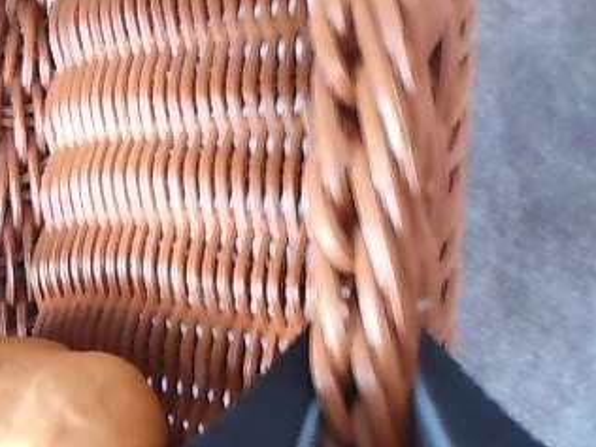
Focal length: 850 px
The distance between the camera and pixel x=336, y=297 comes out to 10.5 cm.
Seen from the camera, pixel x=106, y=19 lies at a depth of 23.6 cm.
The distance from pixel x=480, y=70 to pixel x=319, y=236 is 16.3 cm.
The estimated depth of pixel x=374, y=427 from the camera is 10.3 cm.
